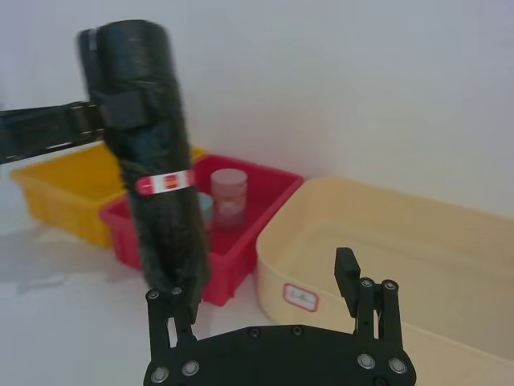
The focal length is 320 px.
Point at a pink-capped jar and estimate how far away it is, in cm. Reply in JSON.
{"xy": [229, 184], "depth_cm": 41.9}
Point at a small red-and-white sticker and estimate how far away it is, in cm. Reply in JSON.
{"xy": [297, 297], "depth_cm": 26.8}
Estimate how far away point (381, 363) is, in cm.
9.8
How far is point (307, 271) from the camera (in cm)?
39.5
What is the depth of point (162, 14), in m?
0.496
